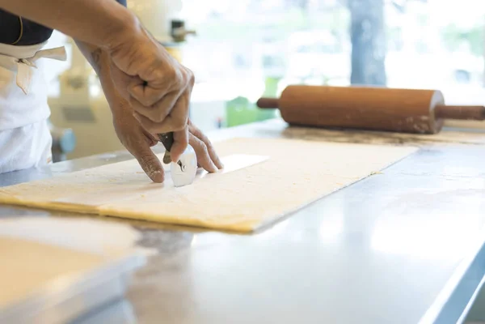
What distance separates the dough cutter from the camera?

Roughly 142 centimeters from the viewpoint.

